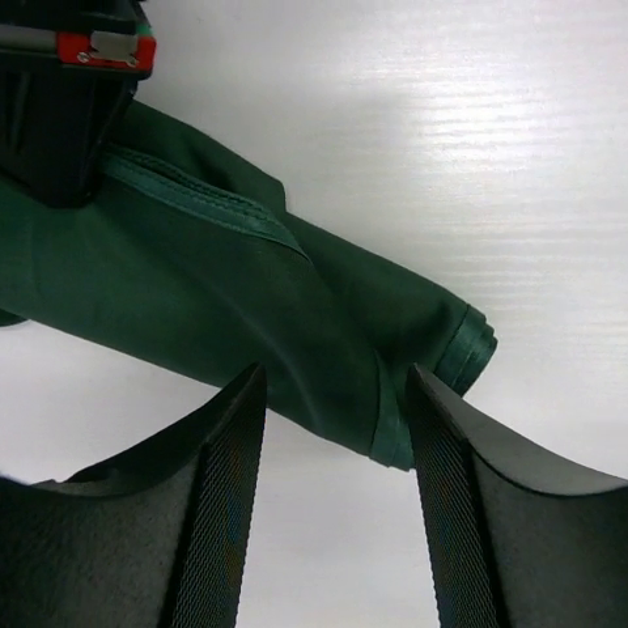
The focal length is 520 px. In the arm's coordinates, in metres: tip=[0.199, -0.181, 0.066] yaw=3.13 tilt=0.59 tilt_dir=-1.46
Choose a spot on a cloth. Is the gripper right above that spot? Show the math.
Cloth: at (186, 271)
Spot straight below the gripper: (343, 342)
Error right in the image ≈ -0.057 m
Error up in the image ≈ 0.022 m
Image right, in the arm's axes = (cos(yaw), sin(yaw)) = (cos(3.13), sin(3.13)) = (-1.000, 0.012)
Image up, in the arm's axes = (-sin(yaw), cos(yaw)) = (-0.012, -1.000)
Move = error right · image right + error up · image up = -0.057 · (-1.000, 0.012) + 0.022 · (-0.012, -1.000) = (0.057, -0.023) m
Target = tip + move = (0.199, -0.181) + (0.057, -0.023) = (0.256, -0.204) m
Distance to move = √(0.057² + (-0.023)²) = 0.061 m
Lined up (within 0.02 m)? 0.061 ≥ 0.02, so no
